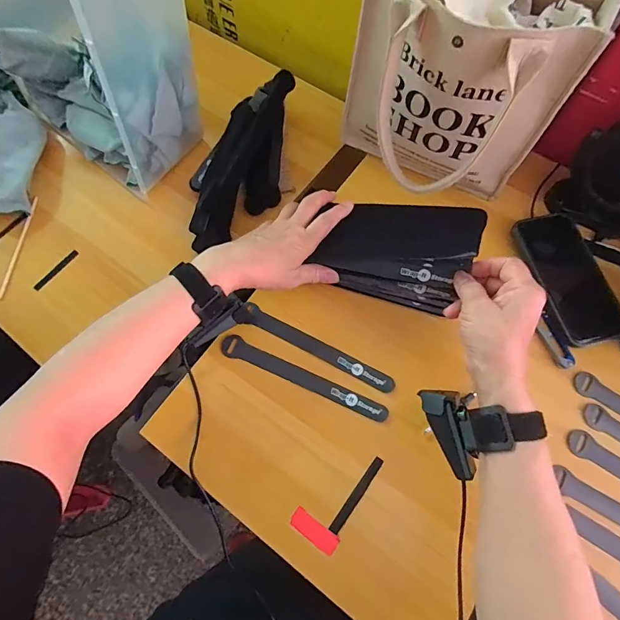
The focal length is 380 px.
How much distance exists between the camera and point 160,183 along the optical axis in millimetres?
558

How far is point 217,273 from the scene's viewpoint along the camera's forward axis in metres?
0.369

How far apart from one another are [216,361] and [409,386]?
219 millimetres

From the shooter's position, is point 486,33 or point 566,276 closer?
point 486,33

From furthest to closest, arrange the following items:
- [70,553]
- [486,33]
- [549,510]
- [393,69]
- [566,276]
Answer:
[70,553], [566,276], [393,69], [486,33], [549,510]

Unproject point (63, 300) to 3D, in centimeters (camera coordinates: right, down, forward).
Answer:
(-34.8, -1.3, 52.1)

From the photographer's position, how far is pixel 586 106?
479 mm

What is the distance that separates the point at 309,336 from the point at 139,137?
1.118 feet

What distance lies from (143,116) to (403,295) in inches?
15.66

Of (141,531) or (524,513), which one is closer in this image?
(524,513)

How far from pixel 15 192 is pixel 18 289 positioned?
0.498 feet

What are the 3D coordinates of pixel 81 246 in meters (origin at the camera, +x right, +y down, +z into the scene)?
(-0.333, -0.092, 0.537)

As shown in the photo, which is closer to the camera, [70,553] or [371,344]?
[371,344]

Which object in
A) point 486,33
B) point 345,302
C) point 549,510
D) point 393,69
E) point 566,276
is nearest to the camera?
point 549,510

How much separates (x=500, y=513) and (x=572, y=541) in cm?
4.6

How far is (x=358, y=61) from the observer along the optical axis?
0.425 meters

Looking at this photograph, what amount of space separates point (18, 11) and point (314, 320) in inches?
22.96

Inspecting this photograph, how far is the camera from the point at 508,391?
30.9 cm

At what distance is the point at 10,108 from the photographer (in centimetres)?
57.1

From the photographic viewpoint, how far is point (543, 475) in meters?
0.288

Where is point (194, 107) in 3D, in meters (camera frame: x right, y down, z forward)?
(-0.168, -0.293, 0.537)

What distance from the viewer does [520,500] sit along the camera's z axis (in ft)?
0.954

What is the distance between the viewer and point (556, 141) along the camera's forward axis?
1.723 ft
